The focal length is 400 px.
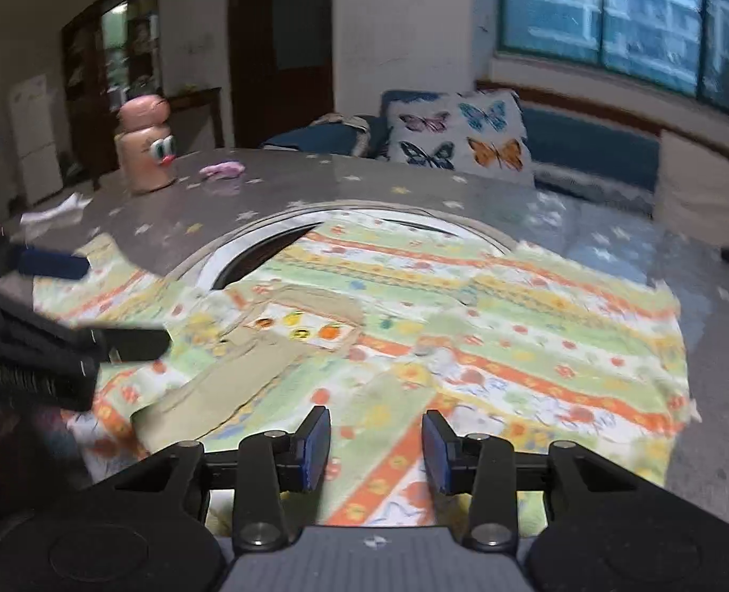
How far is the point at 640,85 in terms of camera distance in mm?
1653

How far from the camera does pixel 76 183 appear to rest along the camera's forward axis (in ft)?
11.75

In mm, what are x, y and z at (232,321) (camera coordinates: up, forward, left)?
(-16, 247, 87)

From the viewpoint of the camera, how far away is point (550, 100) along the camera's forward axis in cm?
169.1

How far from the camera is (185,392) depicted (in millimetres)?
186

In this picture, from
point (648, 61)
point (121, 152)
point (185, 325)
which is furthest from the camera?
point (648, 61)

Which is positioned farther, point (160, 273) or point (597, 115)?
point (597, 115)

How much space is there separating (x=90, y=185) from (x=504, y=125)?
393.9cm

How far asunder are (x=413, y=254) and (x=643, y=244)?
0.938 ft

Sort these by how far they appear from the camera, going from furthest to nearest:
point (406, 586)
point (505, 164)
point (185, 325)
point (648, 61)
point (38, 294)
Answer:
point (648, 61) → point (505, 164) → point (38, 294) → point (185, 325) → point (406, 586)

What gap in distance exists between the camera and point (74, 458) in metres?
0.15

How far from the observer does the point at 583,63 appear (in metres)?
1.86

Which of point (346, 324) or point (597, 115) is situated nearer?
point (346, 324)

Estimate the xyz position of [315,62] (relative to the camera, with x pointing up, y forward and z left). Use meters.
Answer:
(1.550, 2.262, 0.333)

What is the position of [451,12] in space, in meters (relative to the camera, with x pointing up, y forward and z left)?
(1.442, 1.572, -0.420)

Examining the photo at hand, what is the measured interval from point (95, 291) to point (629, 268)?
1.620 feet

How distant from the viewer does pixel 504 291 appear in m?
0.28

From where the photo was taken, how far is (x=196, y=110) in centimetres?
254.4

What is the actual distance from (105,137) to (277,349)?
14.802 feet

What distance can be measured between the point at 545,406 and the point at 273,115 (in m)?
2.81

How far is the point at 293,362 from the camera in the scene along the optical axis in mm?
192

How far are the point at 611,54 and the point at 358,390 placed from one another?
2.73 metres

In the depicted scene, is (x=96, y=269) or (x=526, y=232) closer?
(x=96, y=269)
